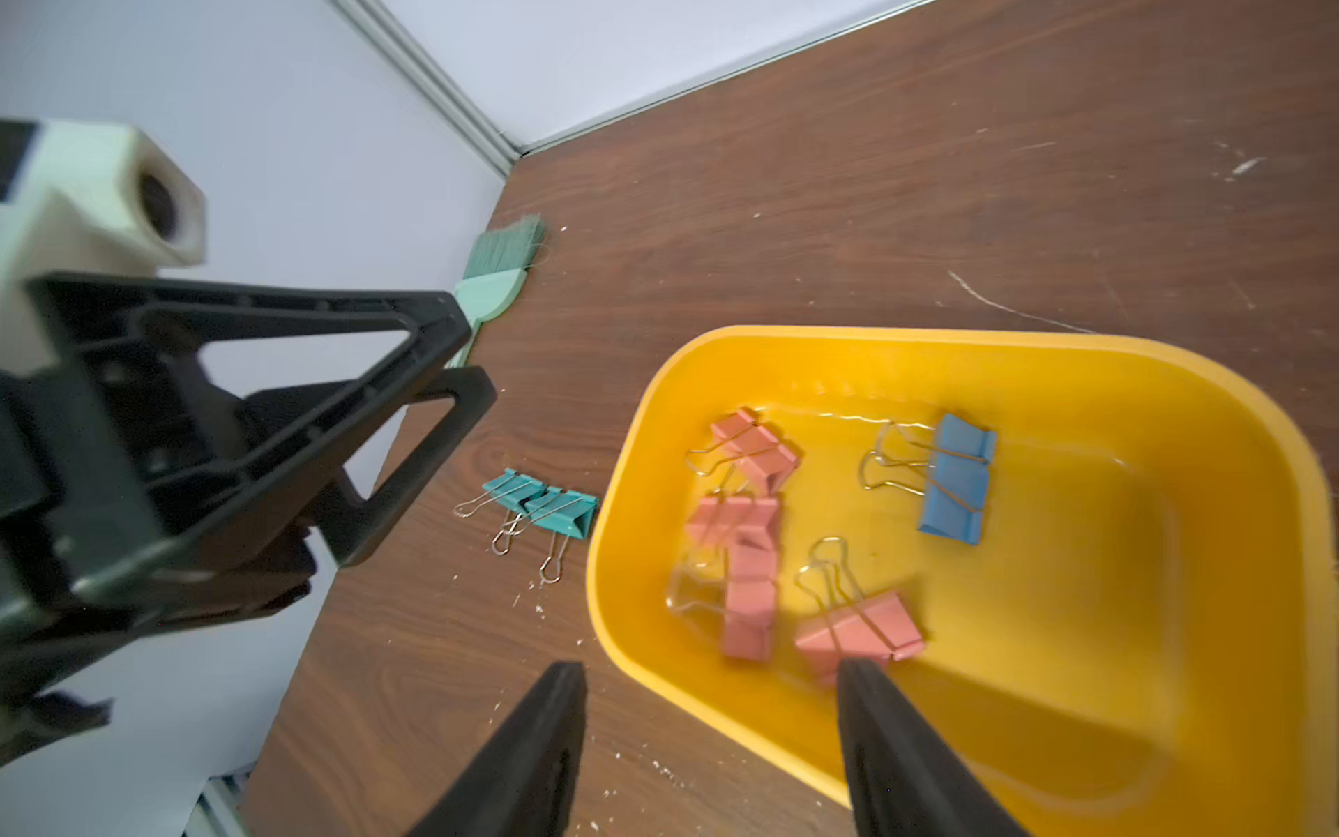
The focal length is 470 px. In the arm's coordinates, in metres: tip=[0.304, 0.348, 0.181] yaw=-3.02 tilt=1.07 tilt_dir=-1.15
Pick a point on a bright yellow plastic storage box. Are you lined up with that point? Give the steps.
Bright yellow plastic storage box: at (1123, 675)
Spot straight below the gripper: (854, 707)
Offset right in the picture ~ 0.102 m
Offset up in the picture ~ 0.010 m
Picture right, in the arm's axes = (cos(yaw), sin(yaw)) = (cos(-3.02), sin(-3.02)) = (-0.993, -0.121)
Picture up, in the arm's axes = (-sin(yaw), cos(yaw)) = (0.121, -0.993)
Move = offset right * picture right + offset up * picture up = 0.102 * (-0.993, -0.121) + 0.010 * (0.121, -0.993) = (-0.100, -0.022) m
Goal = tip + move = (0.304, 0.348) + (-0.100, -0.022) = (0.204, 0.326) m
Length of the move = sqrt((-0.100)**2 + (-0.022)**2) = 0.102 m
Lined up (within 0.02 m)? 0.102 >= 0.02, so no
